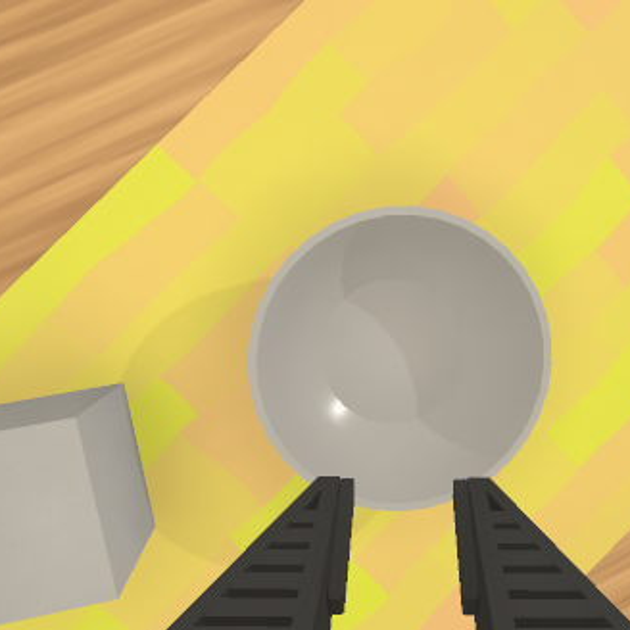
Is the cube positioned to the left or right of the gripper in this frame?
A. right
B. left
B

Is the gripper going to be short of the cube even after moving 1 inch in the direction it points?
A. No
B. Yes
B

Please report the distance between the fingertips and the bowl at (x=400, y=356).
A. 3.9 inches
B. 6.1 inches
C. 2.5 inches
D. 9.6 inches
B

